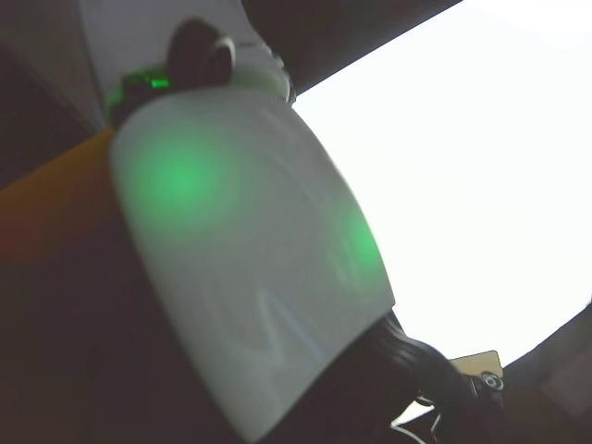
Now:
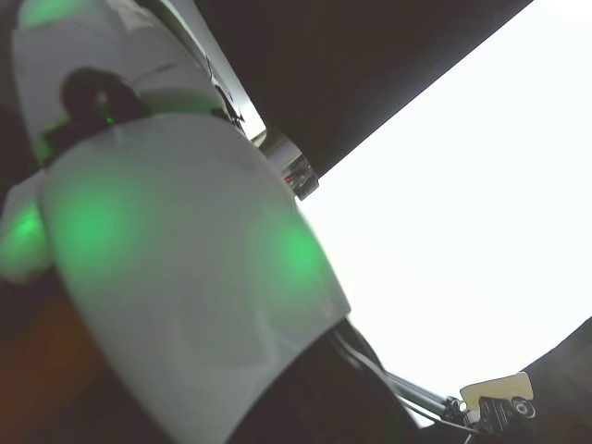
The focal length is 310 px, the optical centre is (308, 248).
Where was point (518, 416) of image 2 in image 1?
[487, 389]
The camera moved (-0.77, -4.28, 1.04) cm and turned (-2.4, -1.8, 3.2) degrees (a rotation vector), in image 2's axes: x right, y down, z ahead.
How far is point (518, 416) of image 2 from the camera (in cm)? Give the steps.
In image 1: (487, 389)
Lens distortion: too large to triangulate
Estimated depth ≈ 27.8 cm
